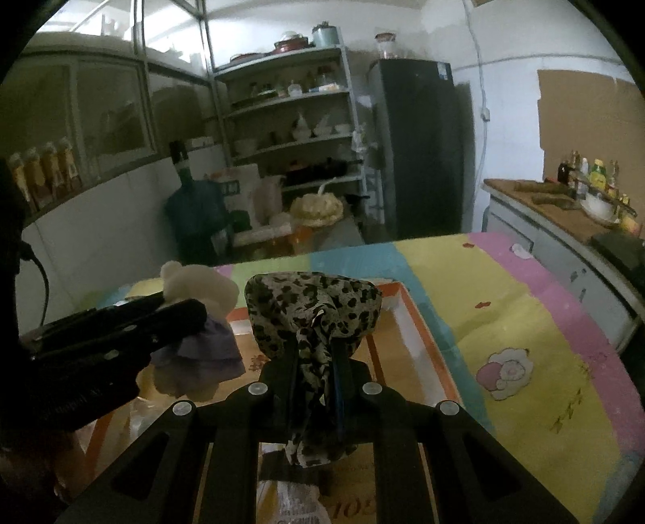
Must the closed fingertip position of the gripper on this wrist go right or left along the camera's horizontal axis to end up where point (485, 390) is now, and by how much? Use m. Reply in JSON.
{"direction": "right", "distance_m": 0.132}

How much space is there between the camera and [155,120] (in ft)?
3.019

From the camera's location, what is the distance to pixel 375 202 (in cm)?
202.0

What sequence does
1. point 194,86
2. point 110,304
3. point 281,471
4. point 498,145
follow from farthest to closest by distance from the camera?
point 194,86, point 498,145, point 110,304, point 281,471

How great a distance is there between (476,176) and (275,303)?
84.29 inches

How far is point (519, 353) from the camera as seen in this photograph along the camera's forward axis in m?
0.163

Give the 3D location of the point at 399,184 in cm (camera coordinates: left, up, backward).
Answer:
(-59.8, 66.1, -165.9)

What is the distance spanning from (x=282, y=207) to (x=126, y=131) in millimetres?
1046

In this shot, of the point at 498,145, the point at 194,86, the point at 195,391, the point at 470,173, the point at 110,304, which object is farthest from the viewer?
the point at 470,173

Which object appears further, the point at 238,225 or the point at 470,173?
the point at 470,173

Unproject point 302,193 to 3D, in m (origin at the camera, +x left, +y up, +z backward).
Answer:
(0.113, 0.631, -1.847)

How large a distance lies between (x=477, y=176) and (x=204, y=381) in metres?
2.178

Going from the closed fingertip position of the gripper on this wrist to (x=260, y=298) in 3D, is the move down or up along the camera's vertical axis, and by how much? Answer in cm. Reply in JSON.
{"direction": "up", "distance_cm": 2.4}

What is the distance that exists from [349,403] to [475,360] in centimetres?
16.4

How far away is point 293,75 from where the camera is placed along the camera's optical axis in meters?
1.591

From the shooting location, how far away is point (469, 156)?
60.85 inches

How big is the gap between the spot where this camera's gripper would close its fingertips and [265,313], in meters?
0.033

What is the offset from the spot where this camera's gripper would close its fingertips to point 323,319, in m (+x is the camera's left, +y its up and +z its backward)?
(-0.002, 0.015, 0.012)

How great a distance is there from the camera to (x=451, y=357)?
0.607ft

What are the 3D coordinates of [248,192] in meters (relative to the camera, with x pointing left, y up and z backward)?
(0.370, 0.443, -1.239)

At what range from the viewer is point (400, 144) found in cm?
149.2

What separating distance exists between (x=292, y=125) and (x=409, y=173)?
40.03 inches

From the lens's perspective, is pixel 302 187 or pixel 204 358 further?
pixel 302 187

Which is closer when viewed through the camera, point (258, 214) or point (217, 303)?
point (217, 303)

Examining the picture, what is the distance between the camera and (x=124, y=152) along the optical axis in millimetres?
726

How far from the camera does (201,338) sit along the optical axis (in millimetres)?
128

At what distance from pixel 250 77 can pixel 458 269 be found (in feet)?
7.356
